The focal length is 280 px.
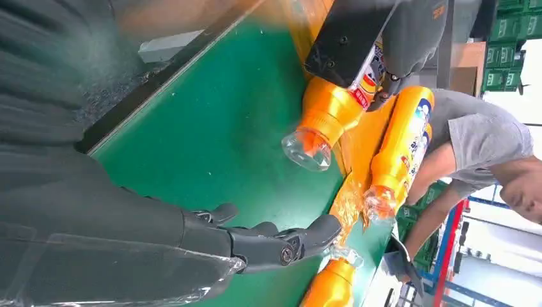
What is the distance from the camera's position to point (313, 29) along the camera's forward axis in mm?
349

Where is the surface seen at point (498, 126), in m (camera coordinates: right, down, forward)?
(0.654, -0.084, 0.785)

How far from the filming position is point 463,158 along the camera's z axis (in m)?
0.818

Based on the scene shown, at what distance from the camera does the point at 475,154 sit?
0.810 meters

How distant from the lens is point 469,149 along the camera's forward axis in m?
0.809

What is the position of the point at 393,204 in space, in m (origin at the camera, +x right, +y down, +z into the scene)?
(0.249, 0.101, 0.562)

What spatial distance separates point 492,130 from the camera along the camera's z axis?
788 millimetres

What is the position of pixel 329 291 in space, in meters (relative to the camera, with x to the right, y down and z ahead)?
(0.093, 0.218, 0.438)

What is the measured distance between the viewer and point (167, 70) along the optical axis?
0.212 metres

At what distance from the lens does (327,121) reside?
1.030 ft

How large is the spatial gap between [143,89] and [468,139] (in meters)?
0.906

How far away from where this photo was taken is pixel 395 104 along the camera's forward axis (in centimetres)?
62.9

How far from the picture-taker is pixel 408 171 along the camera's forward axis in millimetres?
568
